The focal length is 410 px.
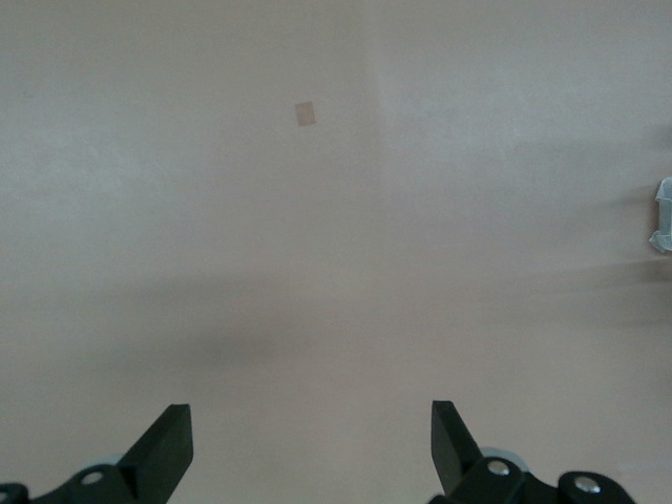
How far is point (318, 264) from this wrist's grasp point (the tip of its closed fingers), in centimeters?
41.3

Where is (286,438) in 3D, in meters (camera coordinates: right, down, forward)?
(-0.081, 0.276, 0.614)

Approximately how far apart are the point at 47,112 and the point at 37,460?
51.7 cm

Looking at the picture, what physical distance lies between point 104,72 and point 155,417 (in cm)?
49.3

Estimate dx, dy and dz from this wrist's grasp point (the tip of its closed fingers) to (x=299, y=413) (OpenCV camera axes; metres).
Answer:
(-0.049, 0.172, 0.444)

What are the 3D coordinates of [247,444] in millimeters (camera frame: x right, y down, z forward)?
(-140, 286, 616)

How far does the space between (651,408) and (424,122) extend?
21.44 inches

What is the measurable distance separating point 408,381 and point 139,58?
1.910 feet

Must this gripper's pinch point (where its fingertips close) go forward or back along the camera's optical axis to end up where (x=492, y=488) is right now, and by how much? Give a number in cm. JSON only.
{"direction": "back", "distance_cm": 6.8}

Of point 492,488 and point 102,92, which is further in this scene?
point 102,92

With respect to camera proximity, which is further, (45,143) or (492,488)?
(45,143)

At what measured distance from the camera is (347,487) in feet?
2.056

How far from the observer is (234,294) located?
58.1 centimetres

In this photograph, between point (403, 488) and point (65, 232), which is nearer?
point (65, 232)

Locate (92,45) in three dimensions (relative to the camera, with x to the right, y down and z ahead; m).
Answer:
(-0.324, -0.277, 0.530)

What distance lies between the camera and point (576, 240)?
1.867 ft

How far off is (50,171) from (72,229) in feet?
0.272

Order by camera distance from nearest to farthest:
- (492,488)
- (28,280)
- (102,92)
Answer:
(492,488) → (102,92) → (28,280)

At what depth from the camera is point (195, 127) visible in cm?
54.6

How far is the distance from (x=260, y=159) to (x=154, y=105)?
0.158 metres

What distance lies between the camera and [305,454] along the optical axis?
61.8 cm

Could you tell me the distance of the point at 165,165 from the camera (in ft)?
1.815

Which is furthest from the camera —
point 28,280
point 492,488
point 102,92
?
point 28,280

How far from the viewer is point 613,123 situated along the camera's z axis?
544 mm

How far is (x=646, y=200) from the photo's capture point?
0.560 m

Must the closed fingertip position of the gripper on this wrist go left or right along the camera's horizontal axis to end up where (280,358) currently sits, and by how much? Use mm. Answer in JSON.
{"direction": "left", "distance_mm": 75}

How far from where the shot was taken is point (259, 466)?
2.039ft
